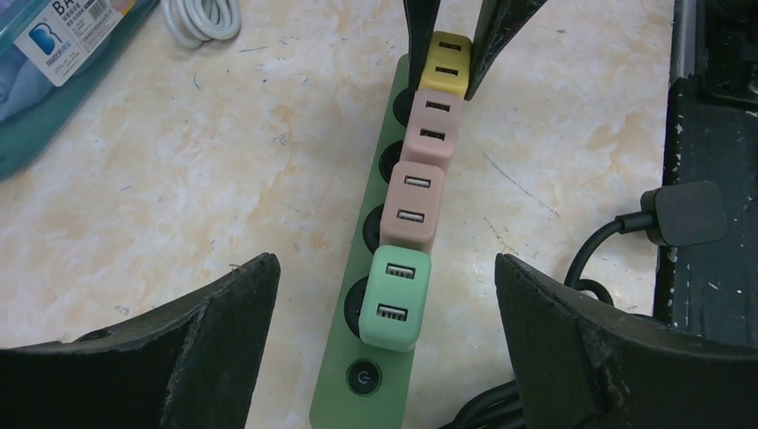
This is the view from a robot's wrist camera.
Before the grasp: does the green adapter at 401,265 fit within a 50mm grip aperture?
Yes.
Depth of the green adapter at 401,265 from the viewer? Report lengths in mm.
167
